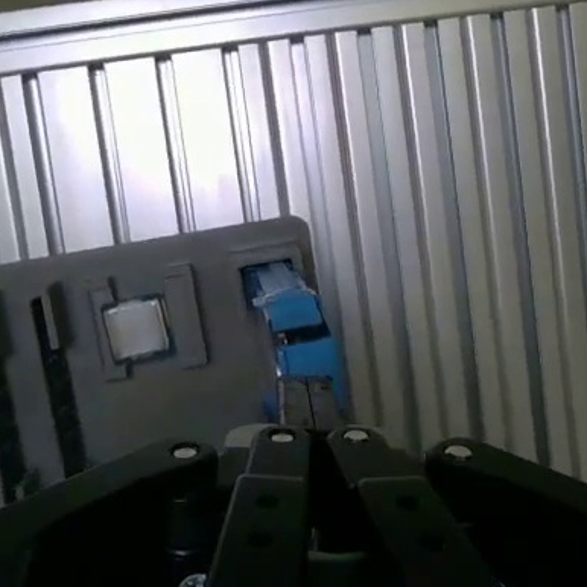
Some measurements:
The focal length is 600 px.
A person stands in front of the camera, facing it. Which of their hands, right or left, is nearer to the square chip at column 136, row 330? Right
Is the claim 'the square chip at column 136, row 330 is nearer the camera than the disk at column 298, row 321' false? Yes
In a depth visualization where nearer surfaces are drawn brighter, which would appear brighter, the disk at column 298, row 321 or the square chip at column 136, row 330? The disk
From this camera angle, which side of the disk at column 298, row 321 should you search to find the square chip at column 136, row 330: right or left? Left
